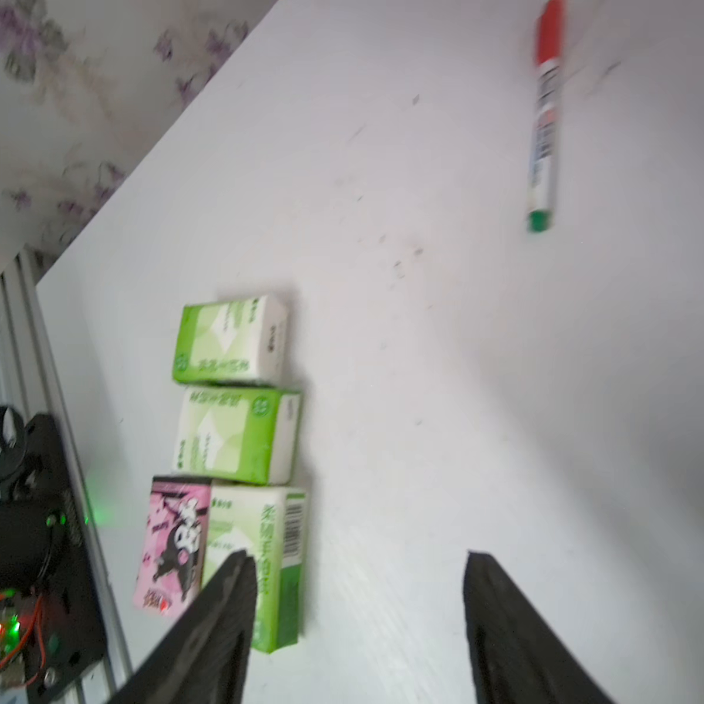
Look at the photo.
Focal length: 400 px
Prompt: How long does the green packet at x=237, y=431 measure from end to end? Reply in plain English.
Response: Maybe 7.7 cm.

